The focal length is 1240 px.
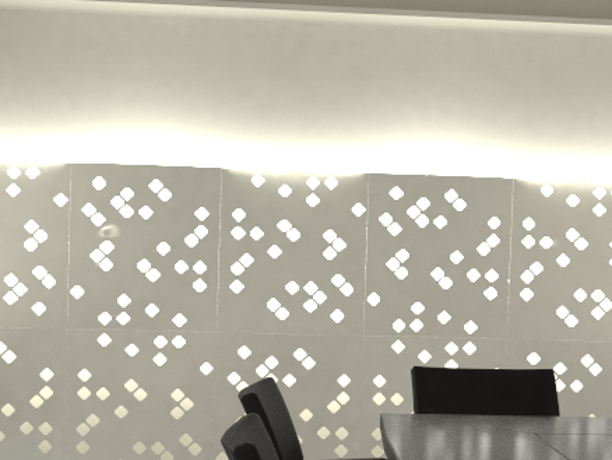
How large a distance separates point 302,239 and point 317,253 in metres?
0.08

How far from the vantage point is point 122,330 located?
4.86 metres

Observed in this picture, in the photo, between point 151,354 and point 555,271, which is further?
point 555,271

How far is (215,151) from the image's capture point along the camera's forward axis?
16.6 ft

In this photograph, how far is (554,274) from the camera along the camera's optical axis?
5.19 m

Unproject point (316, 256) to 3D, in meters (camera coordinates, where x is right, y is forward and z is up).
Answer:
(0.04, 5.00, -0.11)

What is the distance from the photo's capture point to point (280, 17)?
16.6 feet

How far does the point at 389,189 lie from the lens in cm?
506

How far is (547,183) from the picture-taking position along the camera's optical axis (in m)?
5.21

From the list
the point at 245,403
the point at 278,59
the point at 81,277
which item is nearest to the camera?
the point at 245,403

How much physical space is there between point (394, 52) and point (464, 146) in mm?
484

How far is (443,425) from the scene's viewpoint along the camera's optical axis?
9.87 ft

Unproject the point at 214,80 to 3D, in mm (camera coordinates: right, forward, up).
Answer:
(-375, 5079, 607)

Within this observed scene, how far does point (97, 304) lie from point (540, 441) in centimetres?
244

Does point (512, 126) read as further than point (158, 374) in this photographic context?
Yes

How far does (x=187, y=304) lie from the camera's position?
4903 millimetres

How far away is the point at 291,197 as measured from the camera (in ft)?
16.4

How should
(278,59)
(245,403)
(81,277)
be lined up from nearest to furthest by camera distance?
(245,403) < (81,277) < (278,59)

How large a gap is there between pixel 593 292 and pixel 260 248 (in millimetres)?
1383

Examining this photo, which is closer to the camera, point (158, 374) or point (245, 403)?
point (245, 403)

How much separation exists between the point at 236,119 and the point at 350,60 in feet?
1.73

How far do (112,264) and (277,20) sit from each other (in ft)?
3.92

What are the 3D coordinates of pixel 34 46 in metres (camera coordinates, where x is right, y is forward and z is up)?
(-1.09, 4.94, 0.73)
